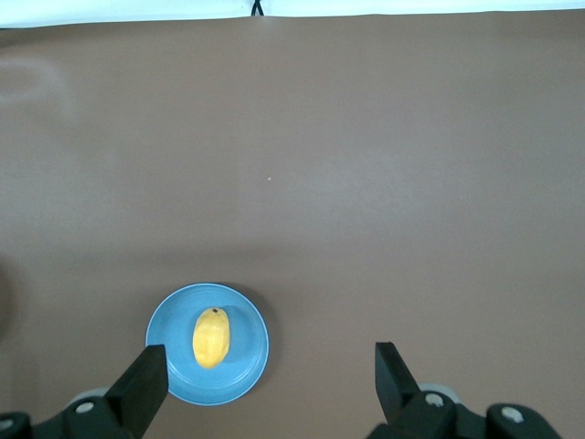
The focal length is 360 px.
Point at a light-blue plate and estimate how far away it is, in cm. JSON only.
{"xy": [199, 386], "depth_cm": 57.9}
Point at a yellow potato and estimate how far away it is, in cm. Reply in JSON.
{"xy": [212, 326], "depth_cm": 52.3}
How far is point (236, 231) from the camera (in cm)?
58.3
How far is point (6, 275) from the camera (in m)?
0.592
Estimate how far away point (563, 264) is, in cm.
57.1
